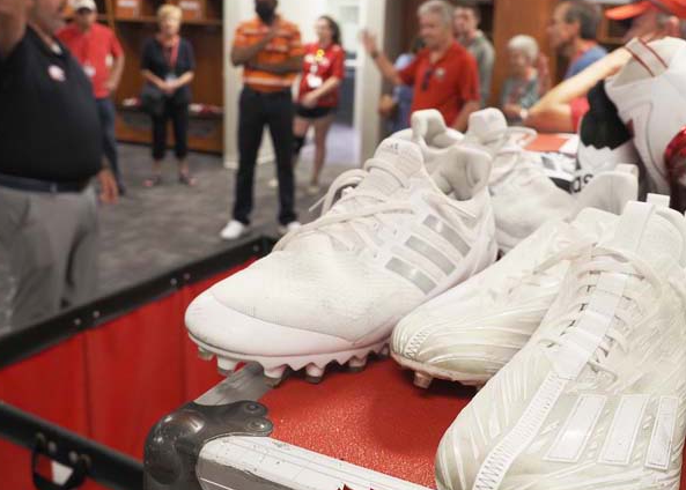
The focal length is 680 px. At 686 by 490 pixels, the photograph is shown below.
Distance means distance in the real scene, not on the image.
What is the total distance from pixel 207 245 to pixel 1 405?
11.7 feet

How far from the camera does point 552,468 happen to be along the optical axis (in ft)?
1.56

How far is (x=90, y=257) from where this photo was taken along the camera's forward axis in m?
2.61

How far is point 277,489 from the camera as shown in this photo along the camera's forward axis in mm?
595

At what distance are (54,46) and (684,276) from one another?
2.25 metres

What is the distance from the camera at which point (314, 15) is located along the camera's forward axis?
8.67 m

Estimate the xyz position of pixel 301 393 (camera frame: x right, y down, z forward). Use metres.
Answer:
(-0.04, 0.15, 0.70)

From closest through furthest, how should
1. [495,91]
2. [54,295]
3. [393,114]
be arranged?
[54,295] → [393,114] → [495,91]

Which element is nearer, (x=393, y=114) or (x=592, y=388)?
(x=592, y=388)

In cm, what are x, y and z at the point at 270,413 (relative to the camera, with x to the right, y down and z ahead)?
(-7, 16, 67)

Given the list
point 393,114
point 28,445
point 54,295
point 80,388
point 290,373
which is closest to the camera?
point 290,373

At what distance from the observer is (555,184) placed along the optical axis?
3.82ft

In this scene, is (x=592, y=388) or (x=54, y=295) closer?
(x=592, y=388)

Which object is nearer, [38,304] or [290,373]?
[290,373]

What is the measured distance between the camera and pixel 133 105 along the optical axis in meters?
8.70

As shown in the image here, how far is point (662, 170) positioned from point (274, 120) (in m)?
3.99

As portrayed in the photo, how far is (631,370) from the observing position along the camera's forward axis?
22.6 inches

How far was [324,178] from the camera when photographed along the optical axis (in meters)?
7.26

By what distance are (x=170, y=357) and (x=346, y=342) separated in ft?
4.67

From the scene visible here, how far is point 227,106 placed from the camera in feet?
25.5

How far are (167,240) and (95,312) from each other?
125 inches

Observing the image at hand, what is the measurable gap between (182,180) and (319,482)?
646cm

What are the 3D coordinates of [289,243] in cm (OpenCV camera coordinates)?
(-6, 0, 81)
